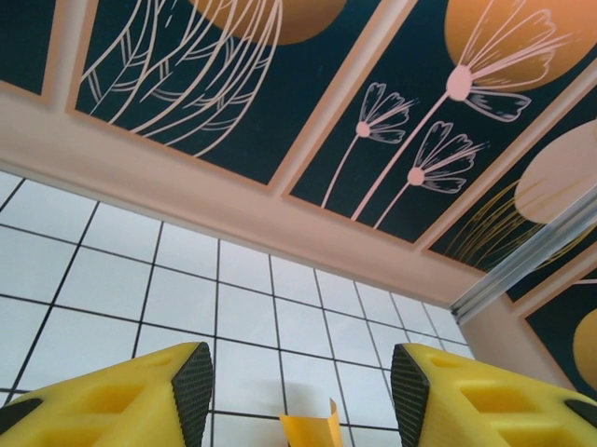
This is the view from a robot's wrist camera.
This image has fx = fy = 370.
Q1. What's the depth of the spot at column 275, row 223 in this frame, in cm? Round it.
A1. 69 centimeters.

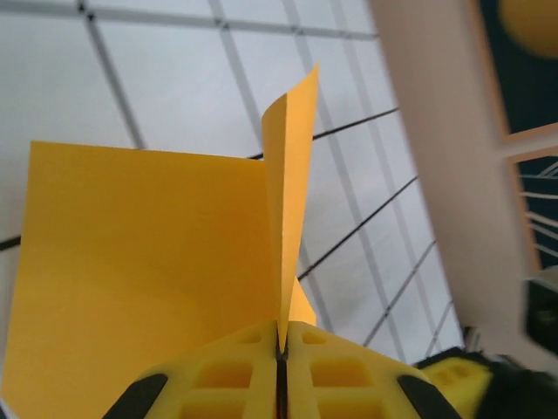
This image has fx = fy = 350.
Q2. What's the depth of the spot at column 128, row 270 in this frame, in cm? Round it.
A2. 16 centimeters.

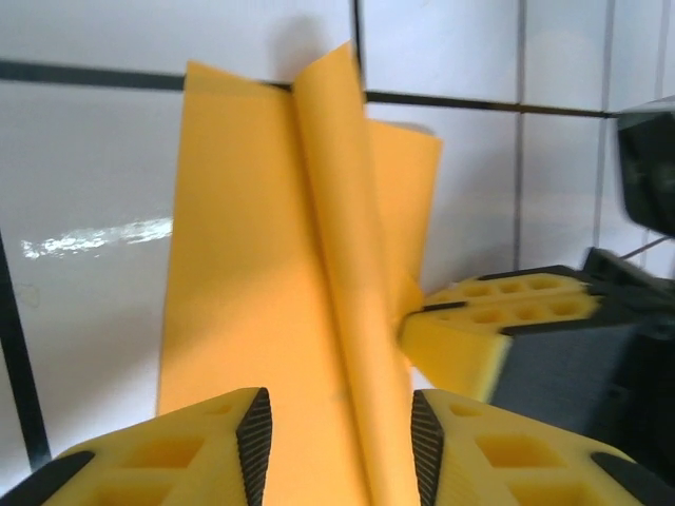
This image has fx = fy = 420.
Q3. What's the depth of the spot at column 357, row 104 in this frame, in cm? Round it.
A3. 12 centimeters.

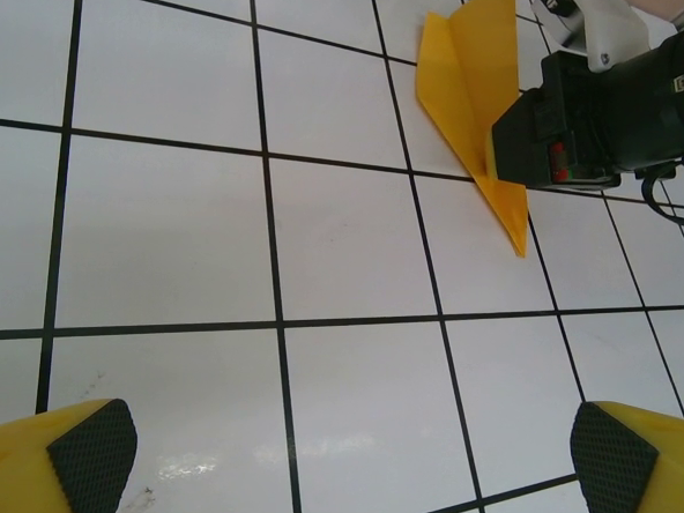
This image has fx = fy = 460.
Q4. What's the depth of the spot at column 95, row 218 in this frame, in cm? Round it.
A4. 21 centimeters.

